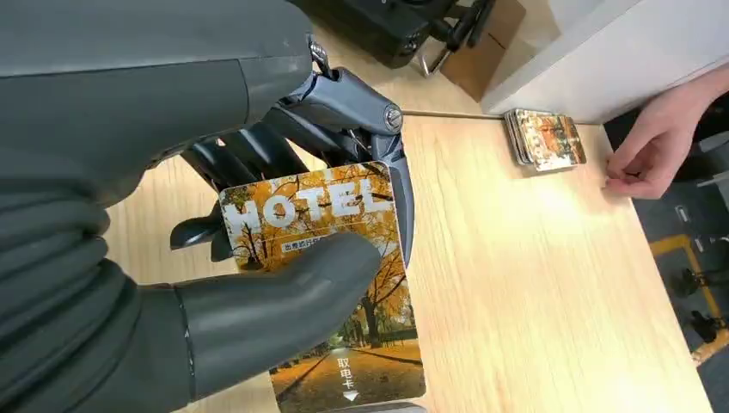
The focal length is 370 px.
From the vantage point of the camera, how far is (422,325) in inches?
10.75

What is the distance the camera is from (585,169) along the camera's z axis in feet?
1.33

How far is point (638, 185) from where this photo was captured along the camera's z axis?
15.42 inches

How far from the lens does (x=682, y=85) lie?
1.198 feet

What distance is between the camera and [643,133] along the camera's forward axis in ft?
1.25

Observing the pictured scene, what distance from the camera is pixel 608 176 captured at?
420 millimetres

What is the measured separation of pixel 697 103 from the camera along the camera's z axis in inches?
14.15

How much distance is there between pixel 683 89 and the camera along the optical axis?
1.192ft
